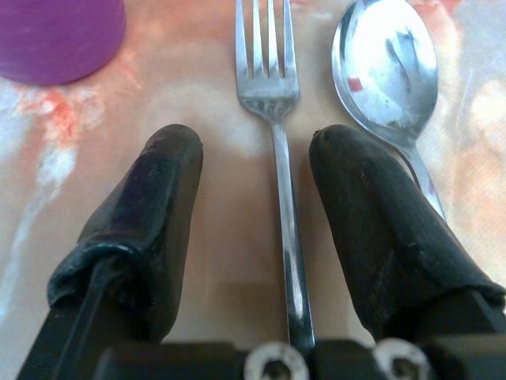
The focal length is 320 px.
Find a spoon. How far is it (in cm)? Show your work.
Pixel: (383, 66)
Edge pixels: (348, 111), (434, 108)
Size in pixels = sqrt((434 - 348)**2 + (111 - 108)**2) = 86 px
Physical size ~ 3.2 cm
Depth = focal length * physical size / size in pixels = 320 * 3.2 / 86 = 11.9 cm
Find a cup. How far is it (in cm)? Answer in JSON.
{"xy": [59, 36], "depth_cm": 9.8}
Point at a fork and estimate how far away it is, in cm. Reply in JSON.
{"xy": [276, 143], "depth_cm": 10.9}
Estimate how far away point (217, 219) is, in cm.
10.3
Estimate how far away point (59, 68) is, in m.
0.109
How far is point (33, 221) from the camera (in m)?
0.102
